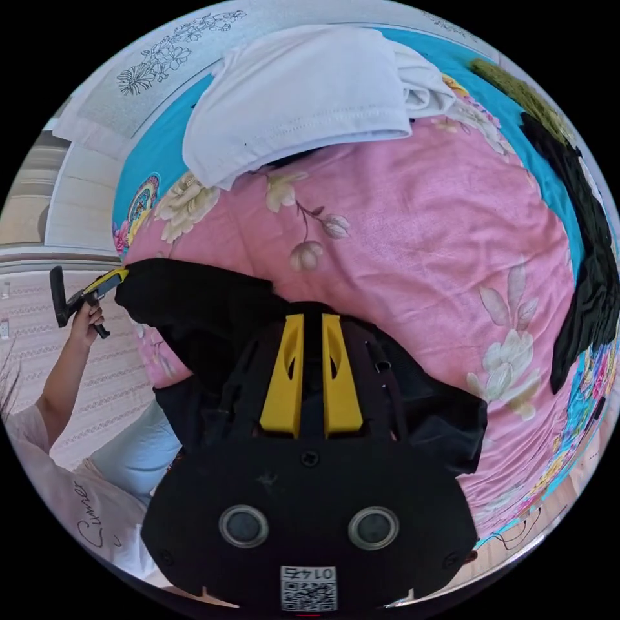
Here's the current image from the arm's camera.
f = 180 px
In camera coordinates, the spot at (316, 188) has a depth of 14.8 cm.
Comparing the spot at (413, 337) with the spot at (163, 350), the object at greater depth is the spot at (163, 350).
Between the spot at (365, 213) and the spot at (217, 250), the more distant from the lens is the spot at (217, 250).
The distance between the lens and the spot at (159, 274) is 20.9 cm.
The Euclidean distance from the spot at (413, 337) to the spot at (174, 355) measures 31.0 cm.
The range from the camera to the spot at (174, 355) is 22.7 cm.
